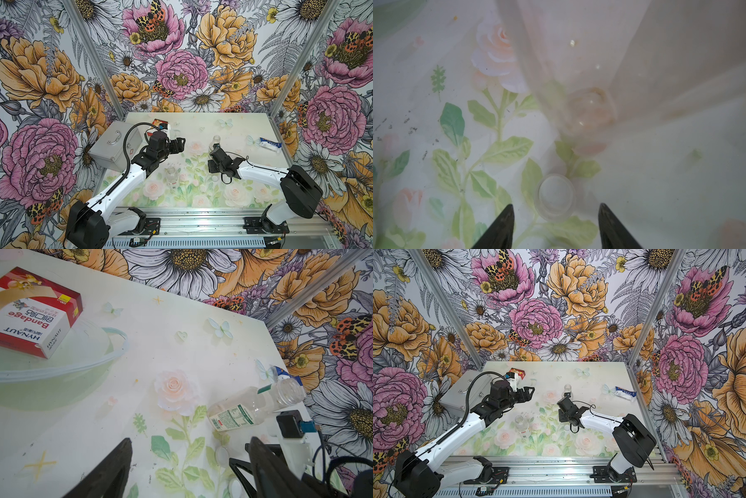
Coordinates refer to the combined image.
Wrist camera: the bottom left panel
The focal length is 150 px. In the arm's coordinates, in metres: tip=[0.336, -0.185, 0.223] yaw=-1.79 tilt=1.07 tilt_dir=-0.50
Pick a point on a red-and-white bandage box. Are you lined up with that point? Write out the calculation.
Red-and-white bandage box: at (32, 313)
Going straight down, the gripper lands at: (138, 452)
Gap right in the picture ≈ -0.213 m
Gap up in the picture ≈ 0.190 m
Picture right, in the arm's axes = (cos(yaw), sin(yaw)) = (cos(-1.79), sin(-1.79)) = (-0.217, -0.976)
Picture up, in the arm's axes = (-sin(yaw), cos(yaw)) = (0.976, -0.217)
Move = gap right × picture right + gap up × picture up = -0.213 × (-0.217, -0.976) + 0.190 × (0.976, -0.217) = (0.232, 0.167) m
Target = tip + move = (0.336, -0.185) + (0.232, 0.167) = (0.568, -0.018) m
Distance to move = √(0.232² + 0.167²) = 0.286 m
Lined up (within 0.02 m)? 0.286 ≥ 0.02, so no
